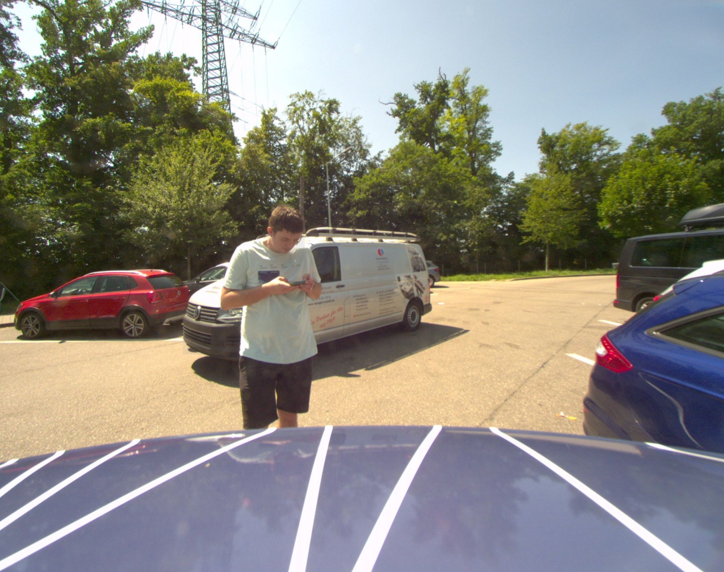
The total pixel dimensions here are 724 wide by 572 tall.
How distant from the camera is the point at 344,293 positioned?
524 centimetres

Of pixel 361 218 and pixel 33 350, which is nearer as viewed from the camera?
pixel 33 350

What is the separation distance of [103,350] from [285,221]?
755 inches

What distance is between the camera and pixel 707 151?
163 ft

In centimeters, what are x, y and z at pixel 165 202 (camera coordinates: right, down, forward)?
(-976, -414, 1471)

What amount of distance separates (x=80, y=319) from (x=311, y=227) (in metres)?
21.2

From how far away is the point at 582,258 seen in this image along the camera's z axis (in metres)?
38.8

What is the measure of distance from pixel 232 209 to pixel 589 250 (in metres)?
38.6

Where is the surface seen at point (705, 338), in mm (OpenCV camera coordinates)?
(1552, 232, 1661)

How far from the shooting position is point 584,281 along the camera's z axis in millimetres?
21179

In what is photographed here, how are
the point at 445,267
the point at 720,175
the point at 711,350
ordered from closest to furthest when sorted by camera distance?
the point at 711,350 < the point at 445,267 < the point at 720,175

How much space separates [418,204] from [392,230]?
10.5 ft

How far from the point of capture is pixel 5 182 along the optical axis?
34.9 feet

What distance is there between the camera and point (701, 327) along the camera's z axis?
1643mm

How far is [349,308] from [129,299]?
16.0ft

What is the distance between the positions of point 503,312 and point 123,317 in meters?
9.88

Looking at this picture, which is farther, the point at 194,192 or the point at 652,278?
the point at 194,192

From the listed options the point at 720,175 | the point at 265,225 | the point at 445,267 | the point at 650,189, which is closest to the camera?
the point at 265,225

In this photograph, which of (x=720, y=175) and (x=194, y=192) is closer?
(x=194, y=192)

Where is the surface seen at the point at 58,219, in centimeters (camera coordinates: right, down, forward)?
(-1939, -419, 1834)

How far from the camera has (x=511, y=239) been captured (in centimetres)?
3659

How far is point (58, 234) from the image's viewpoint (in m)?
17.0

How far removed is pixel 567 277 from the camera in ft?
79.2
